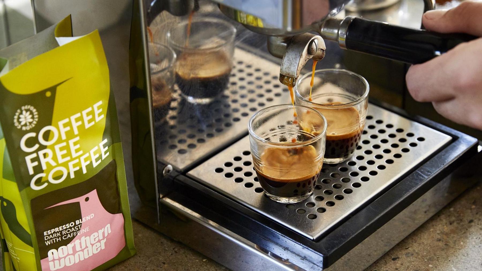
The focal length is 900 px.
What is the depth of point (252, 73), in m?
0.890
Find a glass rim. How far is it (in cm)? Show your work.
Location: (287, 144)
Endpoints: (248, 127), (326, 128)
Apparent span = √((326 − 248)² + (128 − 127)²) = 78 px
True span ≈ 6.1 cm
Distance = focal length × true span ÷ apparent span = 900 × 6.1 ÷ 78 = 70.4 cm
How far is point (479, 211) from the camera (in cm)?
79.1
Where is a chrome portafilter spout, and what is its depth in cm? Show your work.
Location: (295, 53)
Endpoints: (281, 62), (322, 38)
Apparent span = √((322 − 281)² + (62 − 38)²) = 48 px
True span ≈ 3.5 cm
Distance = focal length × true span ÷ apparent span = 900 × 3.5 ÷ 48 = 65.6 cm
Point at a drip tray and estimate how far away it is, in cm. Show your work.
Location: (334, 181)
Endpoints: (189, 175), (450, 140)
Apparent span = √((450 − 189)² + (175 − 140)²) = 263 px
True span ≈ 22.2 cm
Distance = focal length × true span ÷ apparent span = 900 × 22.2 ÷ 263 = 76.0 cm
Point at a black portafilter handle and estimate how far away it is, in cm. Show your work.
Location: (395, 41)
Endpoints: (322, 35), (475, 38)
Apparent span = √((475 − 322)² + (38 − 35)²) = 153 px
True span ≈ 11.0 cm
Distance = focal length × true span ÷ apparent span = 900 × 11.0 ÷ 153 = 64.7 cm
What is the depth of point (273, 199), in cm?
73.4
